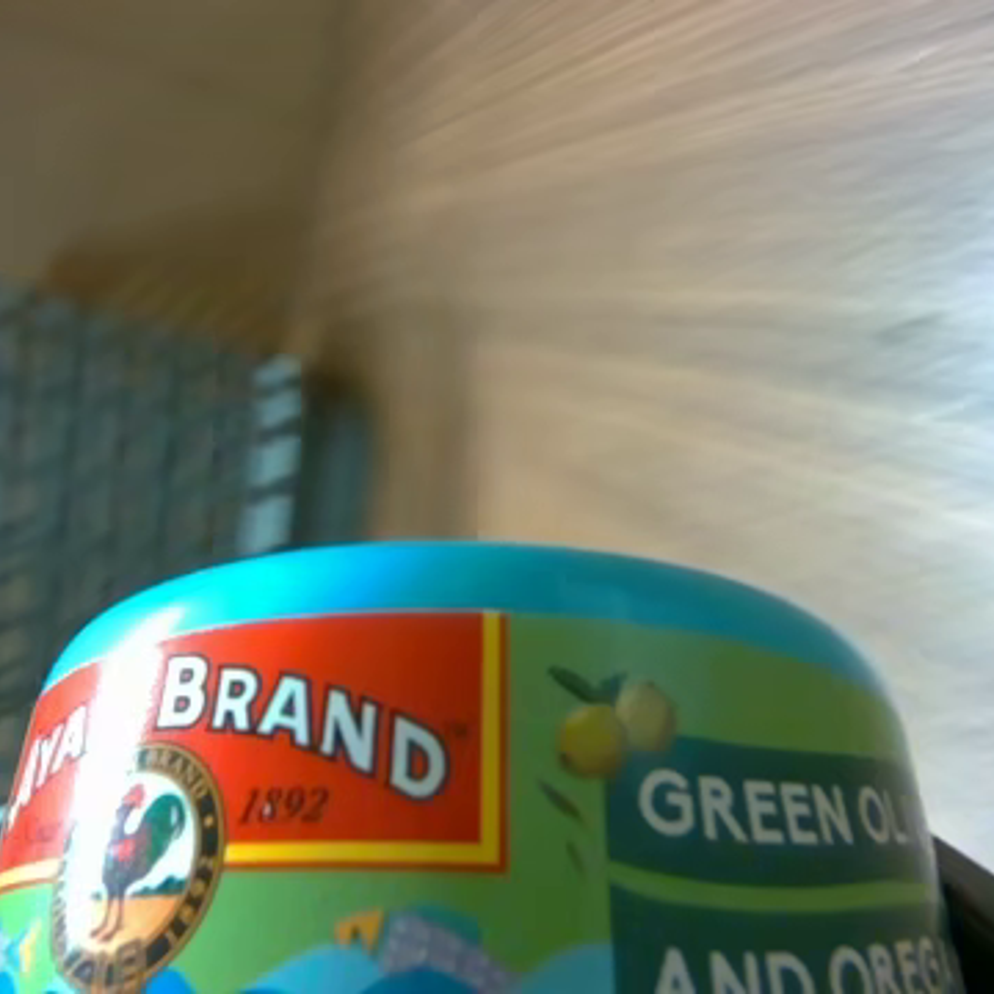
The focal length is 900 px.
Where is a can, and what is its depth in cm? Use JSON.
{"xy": [437, 768], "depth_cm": 4.6}
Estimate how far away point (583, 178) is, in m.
0.281
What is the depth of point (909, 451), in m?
0.157
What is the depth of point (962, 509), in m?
0.147
